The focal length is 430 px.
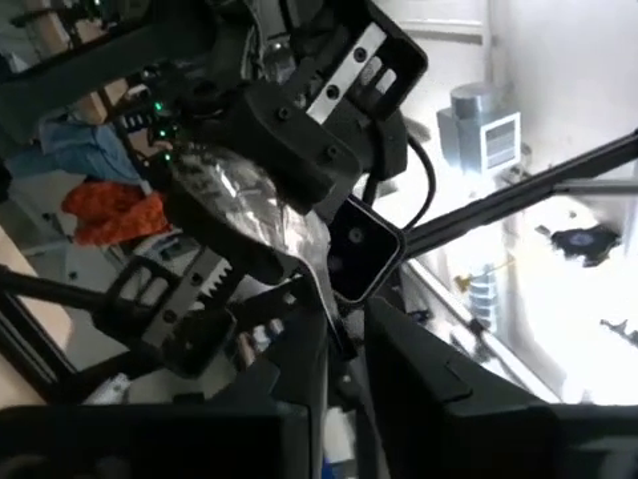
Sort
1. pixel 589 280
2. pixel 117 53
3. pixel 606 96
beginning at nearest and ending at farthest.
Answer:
pixel 117 53 → pixel 606 96 → pixel 589 280

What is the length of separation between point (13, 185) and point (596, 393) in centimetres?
379.5

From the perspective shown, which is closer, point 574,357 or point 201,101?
point 201,101

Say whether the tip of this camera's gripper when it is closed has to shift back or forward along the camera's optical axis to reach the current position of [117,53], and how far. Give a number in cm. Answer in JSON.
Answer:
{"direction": "forward", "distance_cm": 34.2}

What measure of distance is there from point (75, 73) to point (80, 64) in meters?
0.011

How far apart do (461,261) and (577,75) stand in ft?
5.884

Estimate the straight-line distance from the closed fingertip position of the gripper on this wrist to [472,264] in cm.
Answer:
387.7

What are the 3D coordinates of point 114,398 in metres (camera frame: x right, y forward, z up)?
(-0.287, 0.589, -0.223)

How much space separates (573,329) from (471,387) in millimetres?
3585

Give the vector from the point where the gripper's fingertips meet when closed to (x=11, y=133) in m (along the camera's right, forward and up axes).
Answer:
(-0.321, 0.317, 0.128)

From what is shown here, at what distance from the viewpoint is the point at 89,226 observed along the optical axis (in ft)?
6.457

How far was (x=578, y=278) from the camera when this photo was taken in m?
2.916

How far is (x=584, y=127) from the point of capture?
99.81 inches

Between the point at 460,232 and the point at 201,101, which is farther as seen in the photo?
the point at 460,232

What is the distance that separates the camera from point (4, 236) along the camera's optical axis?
0.638 meters

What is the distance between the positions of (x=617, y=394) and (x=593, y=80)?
197.5cm

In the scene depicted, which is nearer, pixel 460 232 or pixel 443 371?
pixel 443 371

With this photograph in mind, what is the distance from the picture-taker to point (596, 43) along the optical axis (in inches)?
89.36

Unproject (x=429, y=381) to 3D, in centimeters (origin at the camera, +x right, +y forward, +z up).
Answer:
(1.7, 6.5, -2.1)

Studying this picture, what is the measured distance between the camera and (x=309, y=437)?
58mm

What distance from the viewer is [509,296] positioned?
383.9cm

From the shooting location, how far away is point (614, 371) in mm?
2784

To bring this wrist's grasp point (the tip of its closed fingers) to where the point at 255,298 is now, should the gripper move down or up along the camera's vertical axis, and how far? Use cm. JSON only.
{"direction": "down", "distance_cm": 6.6}

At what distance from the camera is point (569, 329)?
3.139 metres

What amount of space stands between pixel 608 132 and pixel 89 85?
8.786 ft

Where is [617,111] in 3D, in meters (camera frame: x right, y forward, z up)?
(1.550, 2.281, 0.667)

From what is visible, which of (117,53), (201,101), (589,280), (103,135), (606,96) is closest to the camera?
(201,101)
